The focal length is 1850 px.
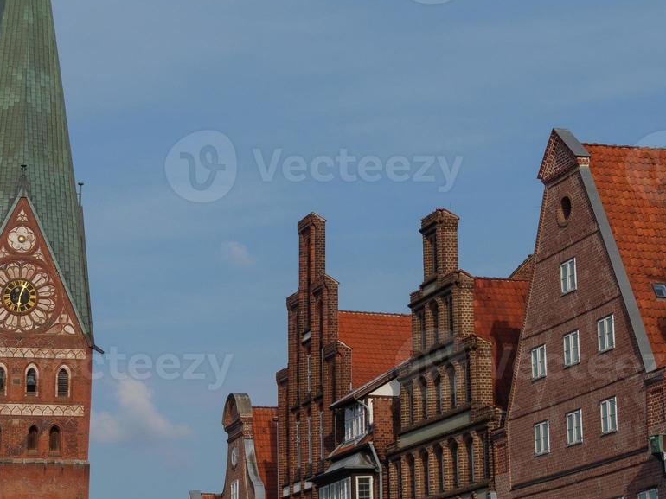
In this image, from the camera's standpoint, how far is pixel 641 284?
49.9 meters

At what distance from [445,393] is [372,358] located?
1322 cm

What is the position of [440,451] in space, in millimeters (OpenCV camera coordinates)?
(3525, 6592, 60783)

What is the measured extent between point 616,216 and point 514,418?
25.1 ft

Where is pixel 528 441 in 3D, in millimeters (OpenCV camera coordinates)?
(5756, 5668, 54704)

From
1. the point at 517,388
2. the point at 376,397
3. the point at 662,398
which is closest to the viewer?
the point at 662,398

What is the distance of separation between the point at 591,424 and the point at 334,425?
2044 cm

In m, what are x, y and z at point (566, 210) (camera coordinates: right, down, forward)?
(6.82, -1.14, 54.04)

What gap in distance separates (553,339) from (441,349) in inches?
295

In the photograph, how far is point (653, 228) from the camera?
51704mm

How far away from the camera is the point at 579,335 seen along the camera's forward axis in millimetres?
52047

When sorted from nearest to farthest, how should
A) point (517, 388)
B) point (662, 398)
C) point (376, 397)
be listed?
point (662, 398) → point (517, 388) → point (376, 397)

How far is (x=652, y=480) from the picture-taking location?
47.6 metres

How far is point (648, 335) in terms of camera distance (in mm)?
48568

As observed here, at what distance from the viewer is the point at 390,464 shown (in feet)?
212

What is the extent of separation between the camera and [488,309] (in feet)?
208

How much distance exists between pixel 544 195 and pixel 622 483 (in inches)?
399

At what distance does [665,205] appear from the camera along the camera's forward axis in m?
52.5

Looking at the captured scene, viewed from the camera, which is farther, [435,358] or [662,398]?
[435,358]

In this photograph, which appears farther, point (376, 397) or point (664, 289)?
point (376, 397)

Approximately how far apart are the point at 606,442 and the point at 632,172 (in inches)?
325

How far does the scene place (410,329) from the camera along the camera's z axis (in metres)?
76.8
